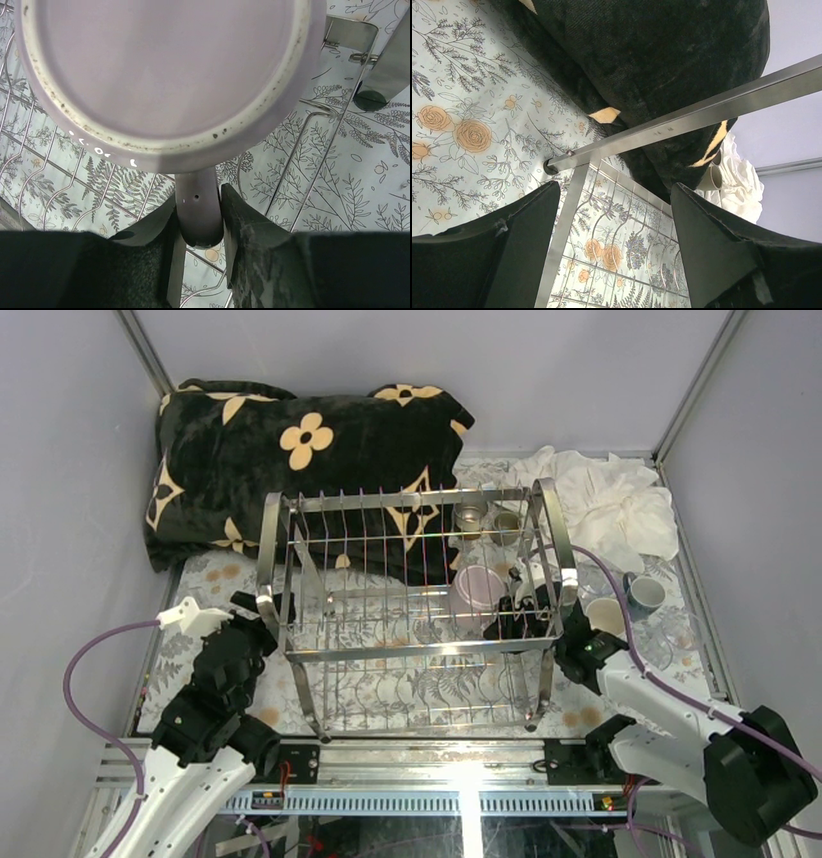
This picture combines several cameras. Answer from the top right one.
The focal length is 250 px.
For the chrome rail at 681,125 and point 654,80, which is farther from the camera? point 654,80
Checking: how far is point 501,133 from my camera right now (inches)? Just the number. 12.0
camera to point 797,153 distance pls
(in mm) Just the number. 874
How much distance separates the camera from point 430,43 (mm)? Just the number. 270
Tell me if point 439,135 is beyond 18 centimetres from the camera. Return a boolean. True
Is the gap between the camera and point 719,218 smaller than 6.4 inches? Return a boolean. True
